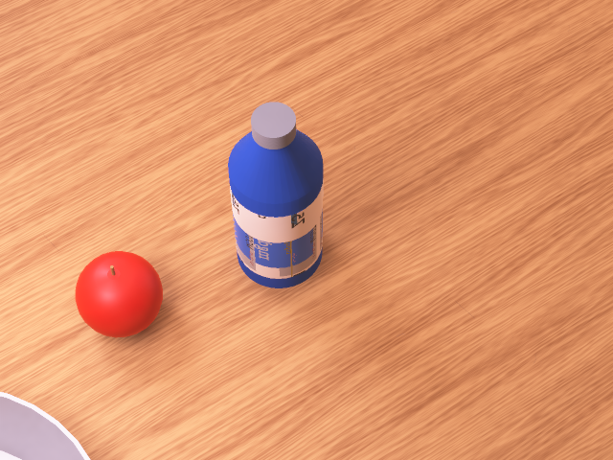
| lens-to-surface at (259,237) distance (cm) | 89.1 |
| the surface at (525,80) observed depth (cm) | 105.6 |
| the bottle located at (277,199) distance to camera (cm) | 84.8 |
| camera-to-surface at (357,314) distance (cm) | 93.6 |
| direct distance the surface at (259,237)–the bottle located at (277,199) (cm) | 5.2 |
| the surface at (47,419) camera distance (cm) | 84.4 |
